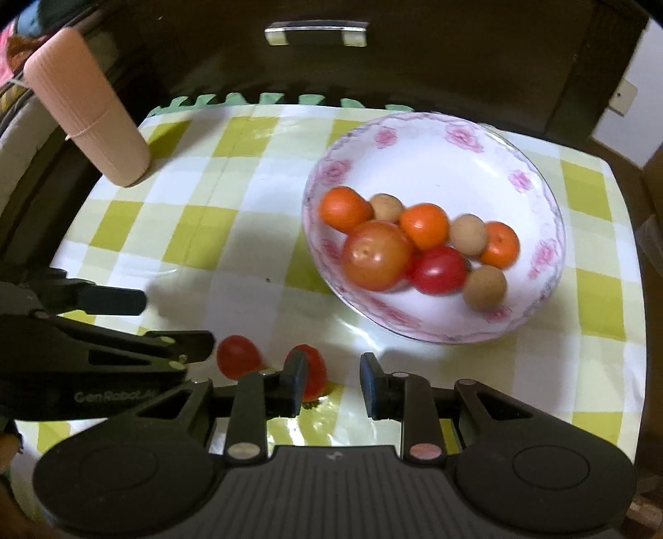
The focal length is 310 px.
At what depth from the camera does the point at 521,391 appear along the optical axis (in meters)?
0.170

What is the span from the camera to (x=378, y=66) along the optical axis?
0.229 meters

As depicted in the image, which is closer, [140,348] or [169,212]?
[140,348]

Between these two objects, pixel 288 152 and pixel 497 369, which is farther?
pixel 288 152

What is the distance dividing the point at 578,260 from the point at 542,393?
4.42 inches

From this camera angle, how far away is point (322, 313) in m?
0.205

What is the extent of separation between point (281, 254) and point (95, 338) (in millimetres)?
146

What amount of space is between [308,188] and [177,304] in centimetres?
13.0

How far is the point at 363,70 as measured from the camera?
9.33 inches

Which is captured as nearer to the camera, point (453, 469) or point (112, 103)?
point (453, 469)

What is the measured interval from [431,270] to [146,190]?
27.4 centimetres

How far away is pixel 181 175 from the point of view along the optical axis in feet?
0.854

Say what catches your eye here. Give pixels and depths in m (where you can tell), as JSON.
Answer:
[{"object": "large tomato", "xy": [375, 255], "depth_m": 0.165}, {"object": "red tomato", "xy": [439, 270], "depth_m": 0.173}, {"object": "ribbed pink roll", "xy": [91, 111]}, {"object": "floral bowl", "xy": [435, 137], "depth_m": 0.219}, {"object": "metal handle", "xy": [316, 32], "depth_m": 0.195}]

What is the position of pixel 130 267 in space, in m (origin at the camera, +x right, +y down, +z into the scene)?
(-0.178, -0.018, 0.230)

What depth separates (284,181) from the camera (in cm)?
24.4

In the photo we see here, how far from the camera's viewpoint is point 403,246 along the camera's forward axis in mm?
165

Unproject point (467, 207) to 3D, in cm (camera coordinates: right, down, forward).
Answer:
(10.0, -6.0, 21.1)

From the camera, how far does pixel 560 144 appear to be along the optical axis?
0.222m
